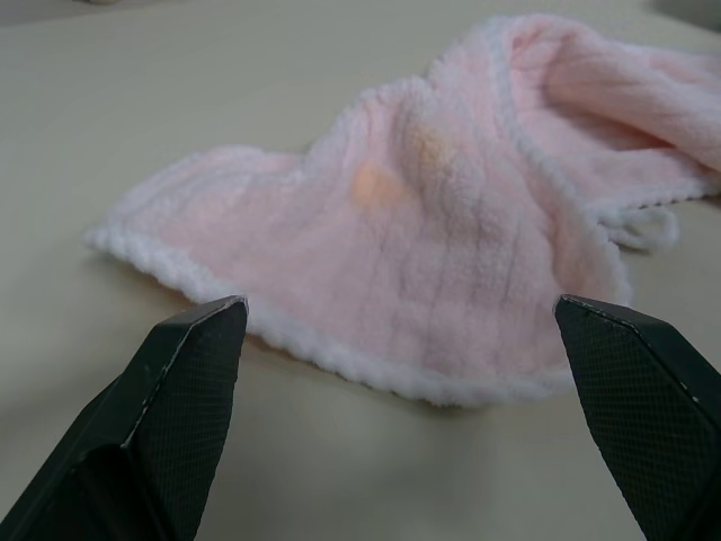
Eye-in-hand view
Determine the distance from the spot at pixel x=397, y=490 to the spot at pixel x=514, y=413. (Unit: m) 0.042 m
How far back from the lens is the spot at pixel x=703, y=103, in m? 0.221 m
Tell me the distance between the camera and the spot at pixel x=514, y=413. (Unit: m) 0.129 m
How far into the scene is the spot at pixel x=481, y=79, counting from the camera, in m? 0.233 m
For the spot at pixel x=421, y=87 and the spot at pixel x=330, y=326, which is farther from the camera? The spot at pixel x=421, y=87
Which is farther from the spot the photo was taken from, the spot at pixel x=554, y=123 or the spot at pixel x=397, y=490? The spot at pixel x=554, y=123
